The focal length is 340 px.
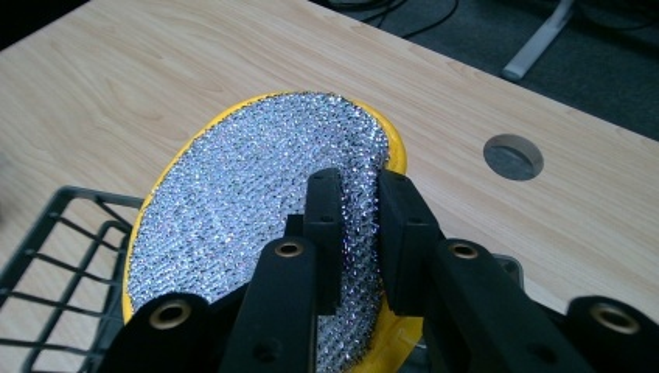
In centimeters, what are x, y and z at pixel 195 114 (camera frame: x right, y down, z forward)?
(-13.4, -7.2, 33.8)

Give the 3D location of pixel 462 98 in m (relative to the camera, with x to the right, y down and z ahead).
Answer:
(0.132, -0.086, 0.332)

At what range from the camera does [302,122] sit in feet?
0.444

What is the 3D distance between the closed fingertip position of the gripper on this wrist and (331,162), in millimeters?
17

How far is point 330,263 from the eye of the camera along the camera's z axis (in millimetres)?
77

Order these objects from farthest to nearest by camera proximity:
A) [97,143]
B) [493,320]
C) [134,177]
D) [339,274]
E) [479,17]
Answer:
[479,17] > [97,143] > [134,177] > [339,274] > [493,320]

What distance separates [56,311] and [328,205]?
19.3 centimetres

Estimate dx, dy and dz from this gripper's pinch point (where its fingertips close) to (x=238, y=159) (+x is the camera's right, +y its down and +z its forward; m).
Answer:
(-0.045, -0.017, 0.024)

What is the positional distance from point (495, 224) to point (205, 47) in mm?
354

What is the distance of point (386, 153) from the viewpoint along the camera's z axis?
116mm

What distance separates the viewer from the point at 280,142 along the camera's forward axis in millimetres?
134

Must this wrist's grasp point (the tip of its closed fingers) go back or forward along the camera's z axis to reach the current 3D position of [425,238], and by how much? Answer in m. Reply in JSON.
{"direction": "back", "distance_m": 0.037}

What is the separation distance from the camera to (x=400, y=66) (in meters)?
0.358

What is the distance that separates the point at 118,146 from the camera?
1.055 feet

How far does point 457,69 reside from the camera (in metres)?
0.353

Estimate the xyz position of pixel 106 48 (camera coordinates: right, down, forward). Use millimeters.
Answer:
(-263, -162, 396)

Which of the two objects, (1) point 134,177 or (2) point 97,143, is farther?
(2) point 97,143

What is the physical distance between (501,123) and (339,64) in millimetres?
173

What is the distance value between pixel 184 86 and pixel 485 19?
65.51 inches

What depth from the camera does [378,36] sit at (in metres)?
0.384

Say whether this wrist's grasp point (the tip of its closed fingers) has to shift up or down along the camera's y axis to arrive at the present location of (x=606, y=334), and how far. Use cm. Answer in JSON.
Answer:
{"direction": "down", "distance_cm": 1.7}

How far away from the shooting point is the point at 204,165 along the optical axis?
142 millimetres

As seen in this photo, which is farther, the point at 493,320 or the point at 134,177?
the point at 134,177

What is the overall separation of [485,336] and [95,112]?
40.7 cm

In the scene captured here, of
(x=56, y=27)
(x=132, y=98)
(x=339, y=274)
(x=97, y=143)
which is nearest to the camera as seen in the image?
(x=339, y=274)

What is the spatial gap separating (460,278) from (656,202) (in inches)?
12.31

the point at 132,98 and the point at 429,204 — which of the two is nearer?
the point at 429,204
